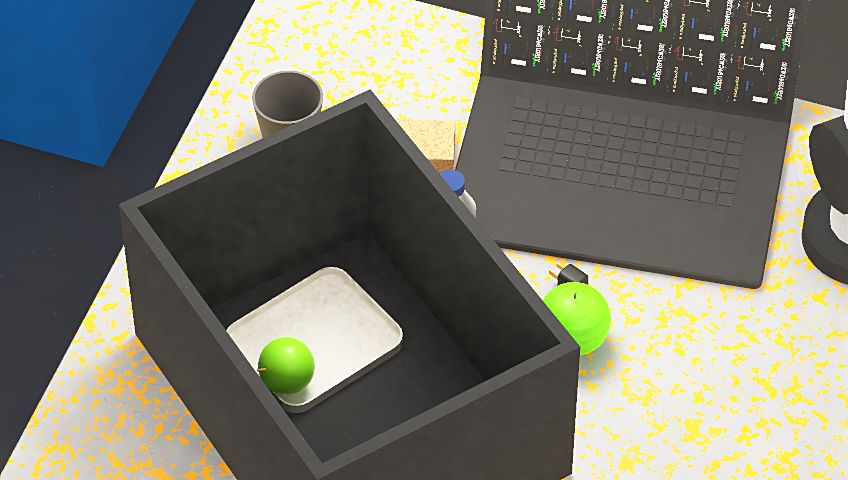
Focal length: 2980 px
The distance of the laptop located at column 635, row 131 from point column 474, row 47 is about 0.23 m.
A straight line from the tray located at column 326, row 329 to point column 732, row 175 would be 0.50 m long.
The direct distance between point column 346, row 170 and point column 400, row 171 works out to 0.09 m.
